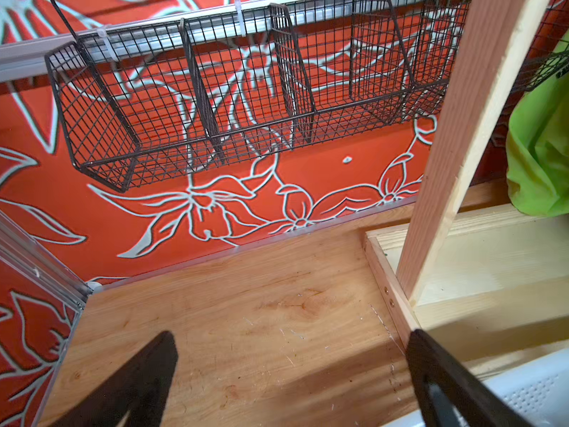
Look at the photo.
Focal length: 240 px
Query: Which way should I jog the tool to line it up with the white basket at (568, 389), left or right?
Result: Right, as far as I can tell.
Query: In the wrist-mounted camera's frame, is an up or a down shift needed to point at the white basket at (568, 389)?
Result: The gripper should go down.
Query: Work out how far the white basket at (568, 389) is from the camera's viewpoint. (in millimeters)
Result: It's 261 mm away.
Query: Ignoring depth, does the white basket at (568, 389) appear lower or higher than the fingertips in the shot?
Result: In the shot, the white basket at (568, 389) appears lower than the fingertips.
